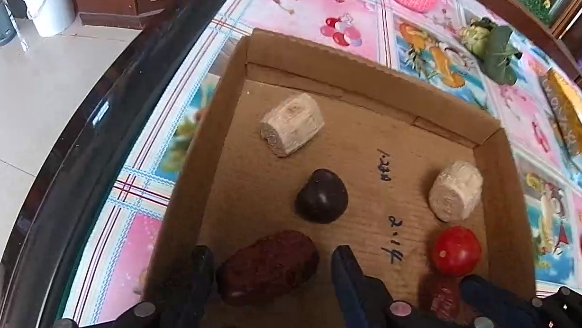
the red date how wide 2.5 centimeters
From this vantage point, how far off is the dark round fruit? 13.7 centimeters
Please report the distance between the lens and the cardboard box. 13.0 centimeters
